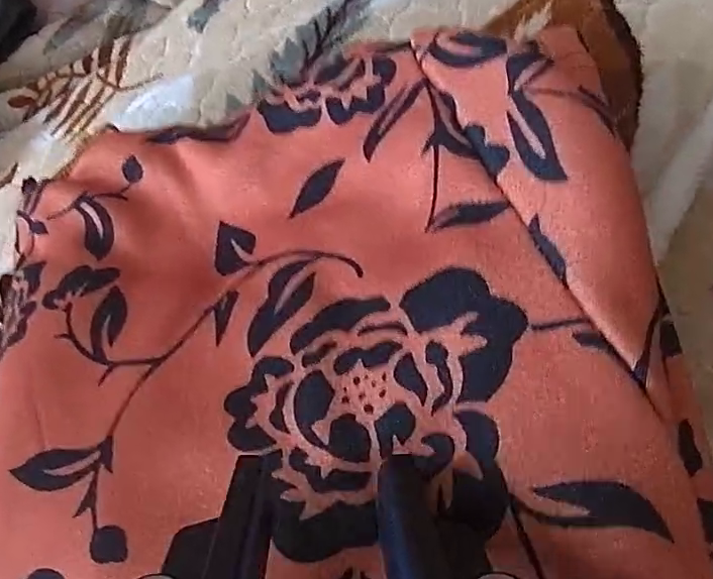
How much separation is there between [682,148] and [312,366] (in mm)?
131

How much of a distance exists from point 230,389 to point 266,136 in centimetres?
9.4

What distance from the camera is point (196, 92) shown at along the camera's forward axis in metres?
0.316

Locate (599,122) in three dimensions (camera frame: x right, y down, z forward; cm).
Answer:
(6.0, -4.1, 14.2)

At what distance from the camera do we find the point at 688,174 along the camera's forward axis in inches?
6.69

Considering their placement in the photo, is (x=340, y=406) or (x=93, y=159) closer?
(x=340, y=406)

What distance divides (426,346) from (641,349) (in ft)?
0.157

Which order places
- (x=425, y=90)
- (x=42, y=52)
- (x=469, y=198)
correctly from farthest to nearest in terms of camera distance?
(x=42, y=52)
(x=425, y=90)
(x=469, y=198)

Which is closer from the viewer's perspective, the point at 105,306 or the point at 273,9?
the point at 105,306

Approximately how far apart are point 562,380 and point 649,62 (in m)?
0.156

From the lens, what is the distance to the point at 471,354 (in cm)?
13.4

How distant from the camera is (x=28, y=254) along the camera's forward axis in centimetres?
23.9

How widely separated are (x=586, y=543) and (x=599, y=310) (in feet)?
0.161

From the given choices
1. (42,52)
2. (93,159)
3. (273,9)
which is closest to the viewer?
(93,159)

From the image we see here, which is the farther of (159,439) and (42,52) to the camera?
(42,52)

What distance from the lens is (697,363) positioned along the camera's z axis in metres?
0.154

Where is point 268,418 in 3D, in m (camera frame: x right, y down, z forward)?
(-0.021, 0.031, 0.147)

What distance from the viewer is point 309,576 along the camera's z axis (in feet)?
0.403

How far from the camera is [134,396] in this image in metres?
0.164

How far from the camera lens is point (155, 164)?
226mm

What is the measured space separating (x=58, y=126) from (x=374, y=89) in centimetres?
32.2

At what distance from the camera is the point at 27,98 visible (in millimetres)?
445

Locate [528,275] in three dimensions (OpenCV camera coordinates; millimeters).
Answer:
(39, -3, 136)
